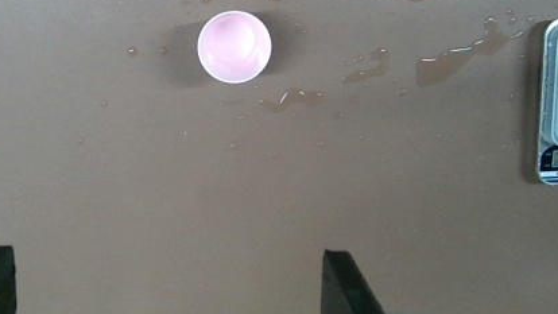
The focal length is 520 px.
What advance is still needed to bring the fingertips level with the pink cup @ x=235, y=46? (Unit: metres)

about 0.407m

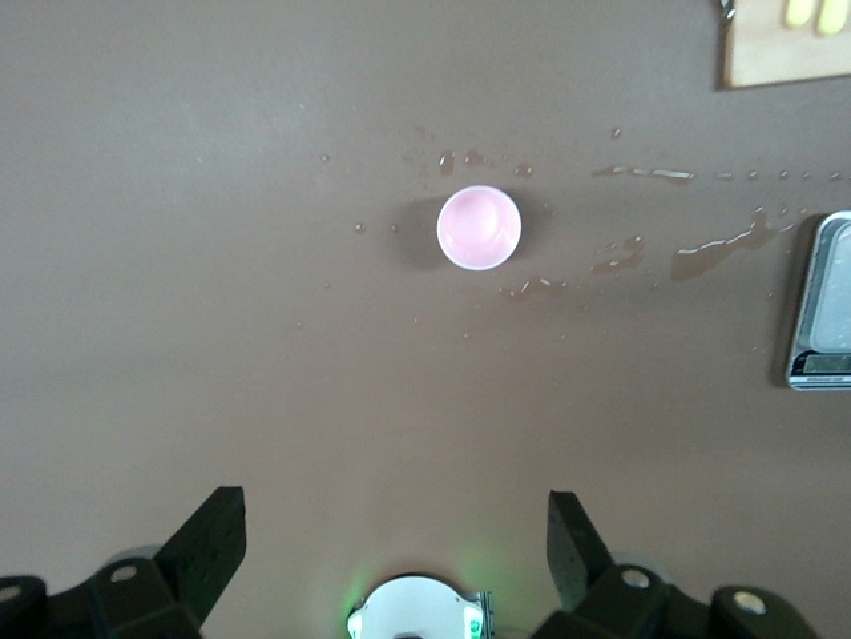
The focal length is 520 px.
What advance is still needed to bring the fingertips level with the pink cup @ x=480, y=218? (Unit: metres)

about 0.335m

